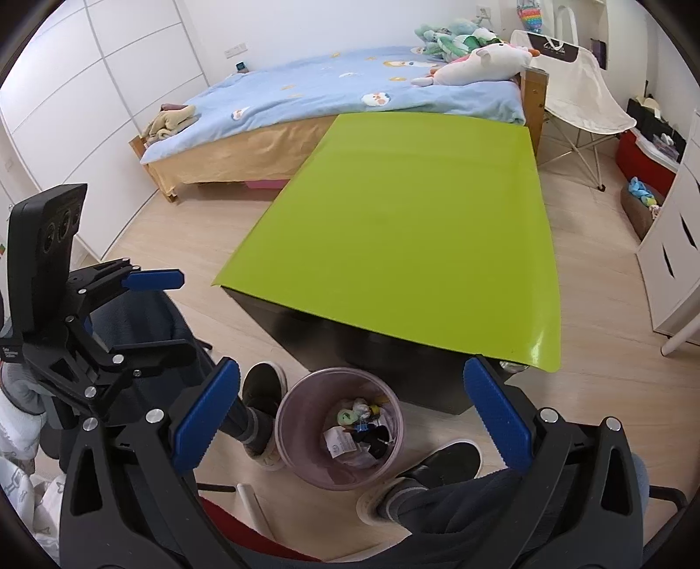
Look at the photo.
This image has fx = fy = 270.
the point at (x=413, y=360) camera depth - 12.1 in
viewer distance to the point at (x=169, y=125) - 39.6 in
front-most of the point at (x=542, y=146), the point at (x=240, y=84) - The point at (x=542, y=146)
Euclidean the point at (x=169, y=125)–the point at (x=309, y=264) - 54.7 in
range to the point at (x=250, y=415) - 18.6 in
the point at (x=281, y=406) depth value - 16.2 in
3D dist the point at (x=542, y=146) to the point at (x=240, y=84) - 73.8 in
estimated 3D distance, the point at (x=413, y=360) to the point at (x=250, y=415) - 14.4 in
